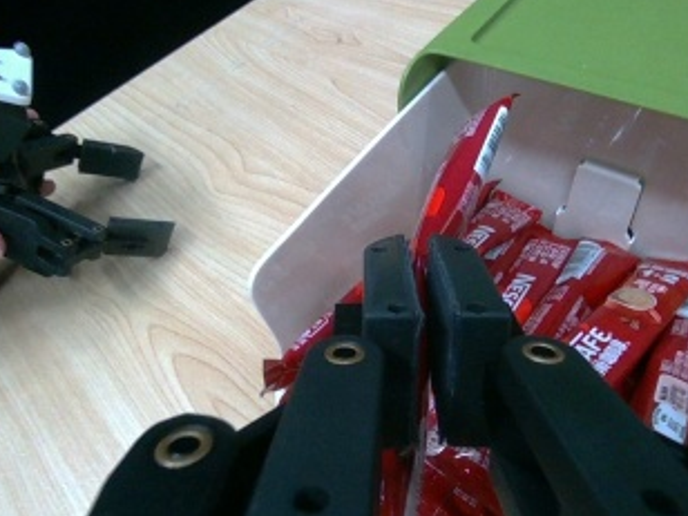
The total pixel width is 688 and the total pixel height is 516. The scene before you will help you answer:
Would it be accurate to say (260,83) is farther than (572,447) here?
Yes

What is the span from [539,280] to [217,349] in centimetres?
17.1

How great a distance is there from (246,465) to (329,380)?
15 mm

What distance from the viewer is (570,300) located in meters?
0.178

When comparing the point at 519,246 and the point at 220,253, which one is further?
the point at 220,253

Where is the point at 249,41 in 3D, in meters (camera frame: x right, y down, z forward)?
(-0.089, -0.204, 0.460)

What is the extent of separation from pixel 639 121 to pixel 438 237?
0.105 metres

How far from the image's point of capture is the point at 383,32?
1.386 ft

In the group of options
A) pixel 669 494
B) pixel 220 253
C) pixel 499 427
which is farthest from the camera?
pixel 220 253

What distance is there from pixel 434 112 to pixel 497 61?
31 millimetres

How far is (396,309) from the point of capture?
8.1 cm

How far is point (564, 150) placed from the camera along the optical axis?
0.195 metres

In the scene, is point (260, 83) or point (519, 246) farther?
point (260, 83)

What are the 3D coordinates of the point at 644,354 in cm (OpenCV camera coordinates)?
(10.0, 3.2, 15.6)

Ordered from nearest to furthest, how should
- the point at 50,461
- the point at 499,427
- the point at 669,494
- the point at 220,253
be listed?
the point at 669,494, the point at 499,427, the point at 50,461, the point at 220,253

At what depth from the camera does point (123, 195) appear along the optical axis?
14.34 inches

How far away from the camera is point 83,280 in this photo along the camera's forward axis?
321mm

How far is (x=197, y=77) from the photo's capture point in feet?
1.441

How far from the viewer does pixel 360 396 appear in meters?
0.064

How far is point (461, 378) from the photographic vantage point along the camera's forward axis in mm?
78

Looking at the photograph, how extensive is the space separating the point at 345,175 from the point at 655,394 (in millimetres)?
117

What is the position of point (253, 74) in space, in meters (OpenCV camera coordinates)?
(-0.078, -0.159, 0.424)

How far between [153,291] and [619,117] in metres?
0.263
